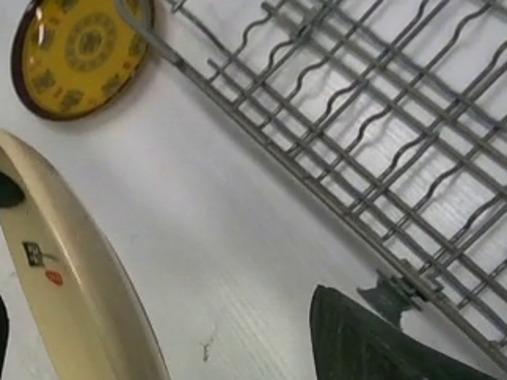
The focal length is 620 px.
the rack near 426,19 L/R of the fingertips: right
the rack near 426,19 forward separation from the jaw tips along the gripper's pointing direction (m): 0.267
